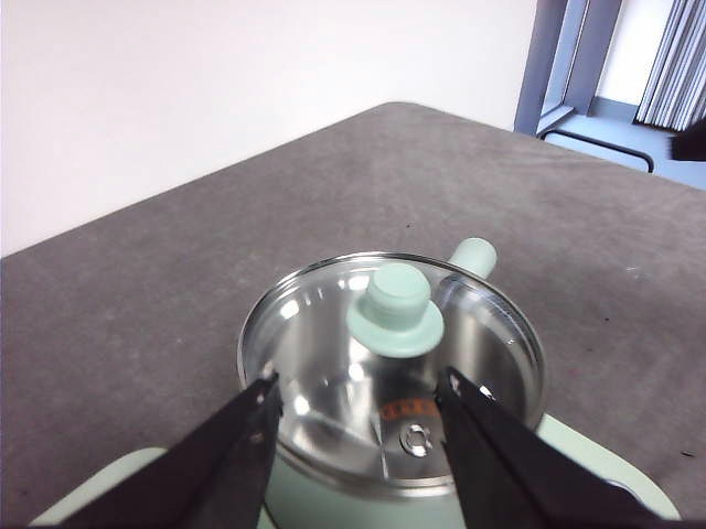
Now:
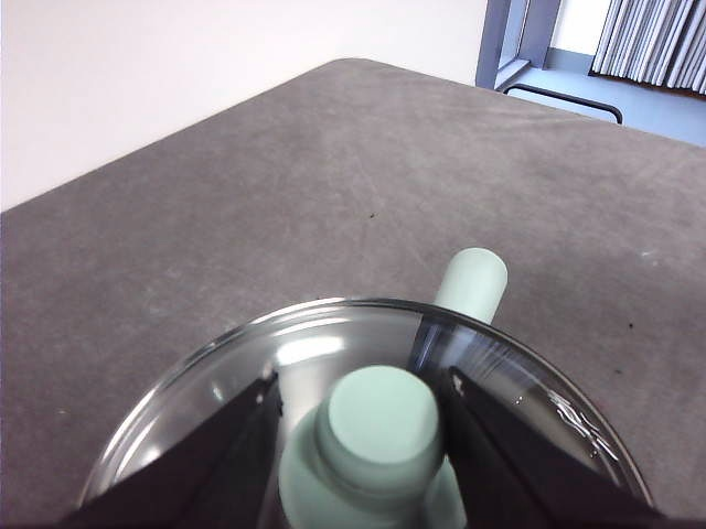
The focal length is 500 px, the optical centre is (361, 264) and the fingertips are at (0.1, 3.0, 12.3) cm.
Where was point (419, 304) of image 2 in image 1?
[431, 259]
